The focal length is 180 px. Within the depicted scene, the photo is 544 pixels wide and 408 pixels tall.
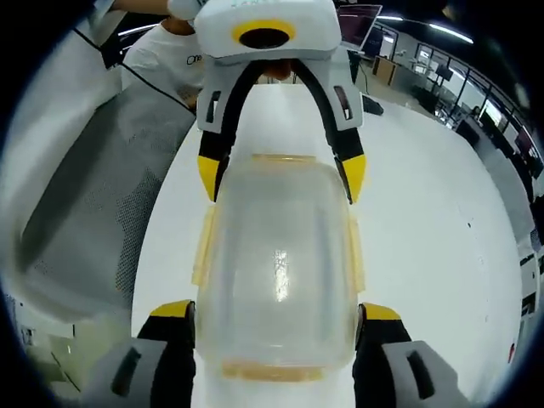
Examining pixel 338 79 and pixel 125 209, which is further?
pixel 125 209

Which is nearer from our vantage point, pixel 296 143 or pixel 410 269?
pixel 410 269

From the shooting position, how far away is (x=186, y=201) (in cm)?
23.0

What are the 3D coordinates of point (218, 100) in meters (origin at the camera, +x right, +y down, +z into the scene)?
(-0.043, -0.092, 0.115)

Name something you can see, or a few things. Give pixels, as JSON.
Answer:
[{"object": "clear plastic food container", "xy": [279, 263]}, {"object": "grey mesh chair", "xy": [94, 187]}, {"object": "white shirt", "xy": [166, 50]}]

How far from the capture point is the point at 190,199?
0.763 ft

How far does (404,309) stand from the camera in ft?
0.500

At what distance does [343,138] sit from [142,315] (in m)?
0.284

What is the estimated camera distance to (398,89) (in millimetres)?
2873

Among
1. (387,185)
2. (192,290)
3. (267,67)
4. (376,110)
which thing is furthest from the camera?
(376,110)

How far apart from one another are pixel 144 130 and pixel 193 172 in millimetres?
167

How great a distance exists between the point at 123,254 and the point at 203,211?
14.4 centimetres

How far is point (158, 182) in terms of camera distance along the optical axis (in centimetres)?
28.0

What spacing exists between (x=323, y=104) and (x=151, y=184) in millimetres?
302

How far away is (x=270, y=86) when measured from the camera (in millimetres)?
443

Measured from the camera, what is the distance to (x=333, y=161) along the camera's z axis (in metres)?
0.265

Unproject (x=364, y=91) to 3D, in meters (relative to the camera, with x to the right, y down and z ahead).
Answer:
(1.616, -2.240, 2.294)

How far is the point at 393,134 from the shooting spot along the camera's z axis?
1.059ft
